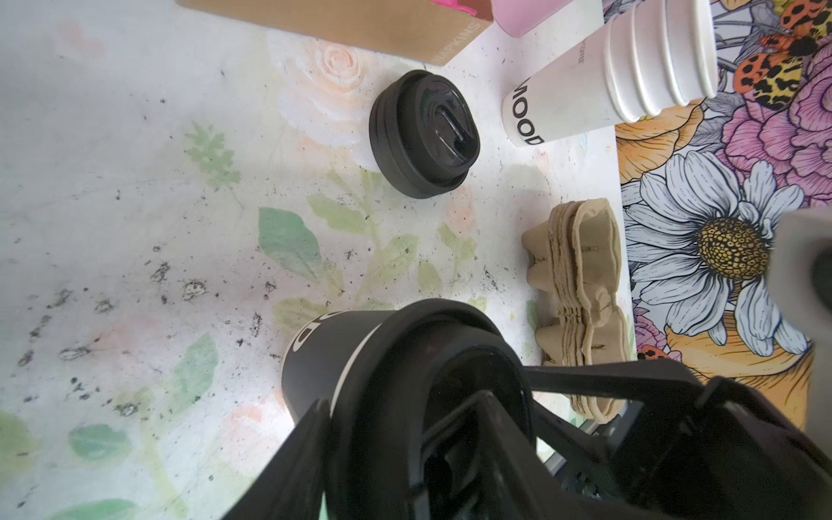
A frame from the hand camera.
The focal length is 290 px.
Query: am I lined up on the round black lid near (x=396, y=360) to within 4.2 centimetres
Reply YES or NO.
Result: YES
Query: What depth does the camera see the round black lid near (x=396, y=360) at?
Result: It's 9.2 centimetres away.
